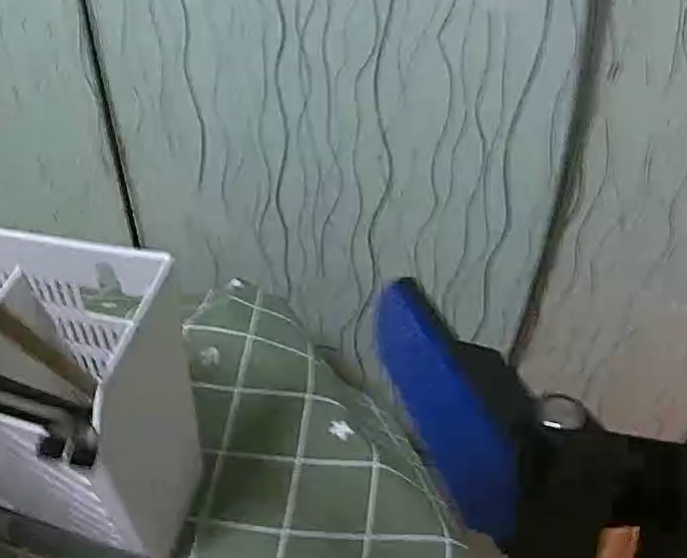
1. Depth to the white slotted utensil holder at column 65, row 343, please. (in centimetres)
29.6
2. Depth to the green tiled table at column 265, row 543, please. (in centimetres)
34.0
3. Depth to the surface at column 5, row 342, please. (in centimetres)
25.5
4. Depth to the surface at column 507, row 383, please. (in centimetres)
9.8
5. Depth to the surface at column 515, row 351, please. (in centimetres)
60.3
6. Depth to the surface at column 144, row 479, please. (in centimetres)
25.8
